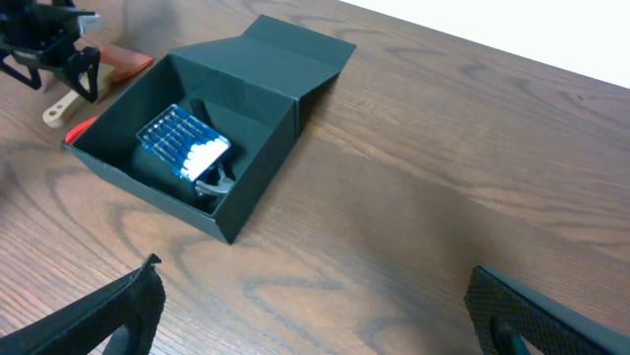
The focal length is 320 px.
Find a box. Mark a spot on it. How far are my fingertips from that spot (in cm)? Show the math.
Where the fingertips would meet: at (311, 293), depth ≈ 9.5 cm
Box: at (257, 73), depth ≈ 44.1 cm
Ahead = object depth - fingertip depth = 44.1 - 9.5 = 34.6 cm
Right of the fingertips ≈ -7.5 cm
Down from the fingertips ≈ -17.6 cm
Total distance = √(ahead² + right² + down²) = √(34.6² + (-7.5)² + (-17.6)²) = 39.5 cm
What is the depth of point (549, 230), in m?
0.409
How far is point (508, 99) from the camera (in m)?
0.528
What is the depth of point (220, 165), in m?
0.408
